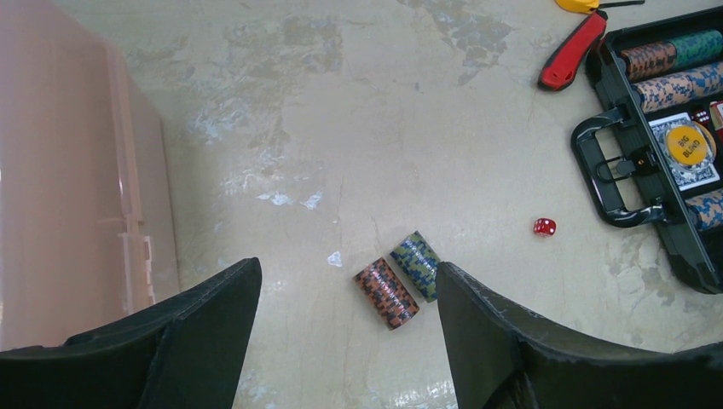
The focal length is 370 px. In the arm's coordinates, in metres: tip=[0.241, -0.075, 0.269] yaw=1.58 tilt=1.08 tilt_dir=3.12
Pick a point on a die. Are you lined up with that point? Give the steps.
Die: pixel (546, 227)
Spot straight below the gripper: (341, 286)
Error right in the picture ~ 0.231 m
Error up in the picture ~ 0.066 m
Picture right, in the arm's axes = (cos(yaw), sin(yaw)) = (cos(1.58), sin(1.58)) = (-0.009, 1.000)
Picture up, in the arm's axes = (-sin(yaw), cos(yaw)) = (-1.000, -0.009)
Move = error right * picture right + error up * picture up = 0.231 * (-0.009, 1.000) + 0.066 * (-1.000, -0.009) = (-0.068, 0.230) m
Target = tip + move = (0.241, -0.075) + (-0.068, 0.230) = (0.173, 0.155) m
Distance to move = sqrt((-0.068)**2 + 0.230**2) = 0.240 m
Lined up (within 0.02 m)? 0.240 >= 0.02, so no
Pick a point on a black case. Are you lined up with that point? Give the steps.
Black case: pixel (694, 247)
Spot straight below the gripper: (341, 286)
Error right in the picture ~ 0.382 m
Error up in the picture ~ 0.042 m
Picture right, in the arm's axes = (cos(yaw), sin(yaw)) = (cos(1.58), sin(1.58)) = (-0.009, 1.000)
Picture up, in the arm's axes = (-sin(yaw), cos(yaw)) = (-1.000, -0.009)
Move = error right * picture right + error up * picture up = 0.382 * (-0.009, 1.000) + 0.042 * (-1.000, -0.009) = (-0.045, 0.382) m
Target = tip + move = (0.241, -0.075) + (-0.045, 0.382) = (0.196, 0.307) m
Distance to move = sqrt((-0.045)**2 + 0.382**2) = 0.385 m
Lined up (within 0.02 m)? 0.385 >= 0.02, so no
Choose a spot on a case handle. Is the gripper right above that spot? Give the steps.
Case handle: pixel (623, 217)
Spot straight below the gripper: (341, 286)
Error right in the picture ~ 0.324 m
Error up in the picture ~ 0.079 m
Picture right, in the arm's axes = (cos(yaw), sin(yaw)) = (cos(1.58), sin(1.58)) = (-0.009, 1.000)
Picture up, in the arm's axes = (-sin(yaw), cos(yaw)) = (-1.000, -0.009)
Move = error right * picture right + error up * picture up = 0.324 * (-0.009, 1.000) + 0.079 * (-1.000, -0.009) = (-0.082, 0.323) m
Target = tip + move = (0.241, -0.075) + (-0.082, 0.323) = (0.159, 0.248) m
Distance to move = sqrt((-0.082)**2 + 0.323**2) = 0.333 m
Lined up (within 0.02 m)? 0.333 >= 0.02, so no
